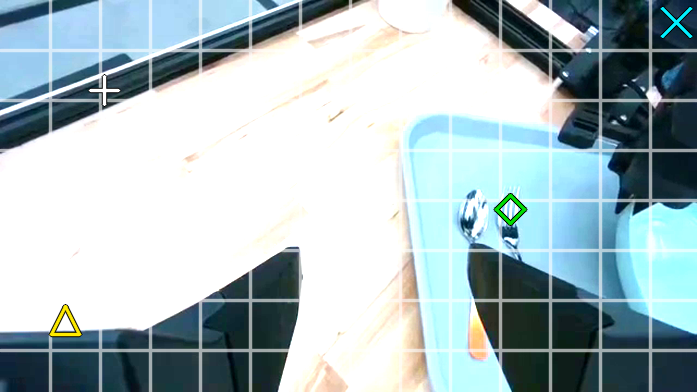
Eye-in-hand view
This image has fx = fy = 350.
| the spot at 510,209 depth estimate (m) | 0.421 |
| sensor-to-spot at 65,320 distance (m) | 0.268 |
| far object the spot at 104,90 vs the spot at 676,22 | spot at 676,22 |
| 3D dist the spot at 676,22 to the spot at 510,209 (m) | 0.320 |
